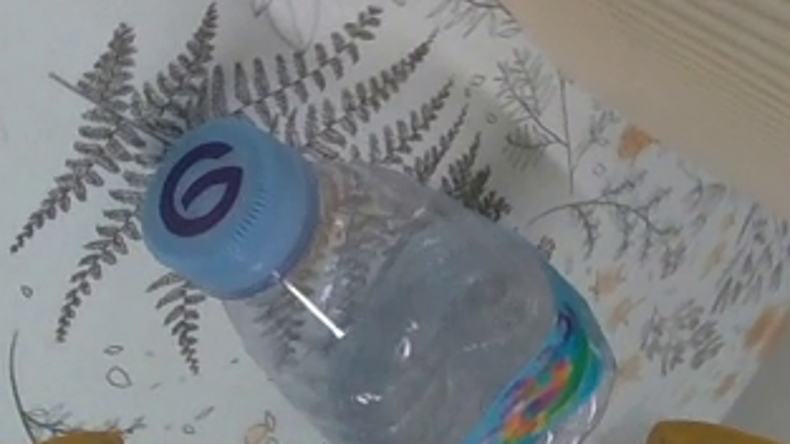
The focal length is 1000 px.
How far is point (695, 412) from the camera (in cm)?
52.3
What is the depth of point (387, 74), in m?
0.241
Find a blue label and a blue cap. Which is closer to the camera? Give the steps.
Blue label: at (564, 374), depth ≈ 25.4 cm
Blue cap: at (233, 198), depth ≈ 17.9 cm
Depths: 17.9 < 25.4
Answer: blue cap
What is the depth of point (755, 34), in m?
0.165
